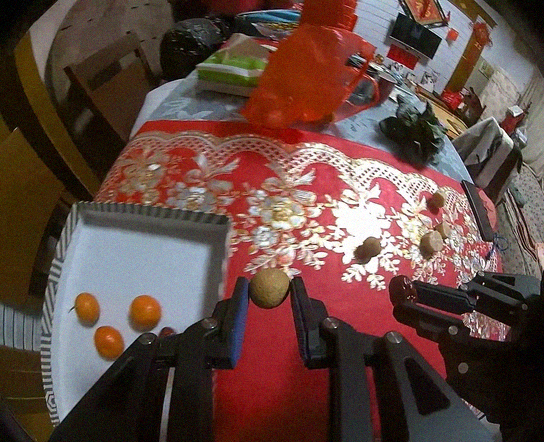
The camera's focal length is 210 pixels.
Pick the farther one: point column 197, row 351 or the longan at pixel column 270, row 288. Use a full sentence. Depth comparison of point column 197, row 351 and the longan at pixel column 270, row 288: the farther is the longan at pixel column 270, row 288.
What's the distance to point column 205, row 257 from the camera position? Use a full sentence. Along the camera's viewing axis, point column 205, row 257 is 210 millimeters out.
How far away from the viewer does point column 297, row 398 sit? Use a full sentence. The distance between the lens and point column 297, row 398 is 154 millimeters.
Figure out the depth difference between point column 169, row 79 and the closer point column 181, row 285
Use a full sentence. The depth gap between point column 181, row 285 and the farther point column 169, row 79 is 471 millimeters.
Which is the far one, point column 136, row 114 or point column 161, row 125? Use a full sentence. Measured from the camera, the farther of point column 136, row 114 and point column 161, row 125 is point column 136, row 114.
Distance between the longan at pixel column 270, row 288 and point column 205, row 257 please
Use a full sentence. Taking depth into account, the longan at pixel column 270, row 288 and point column 205, row 257 are 122 millimeters apart.
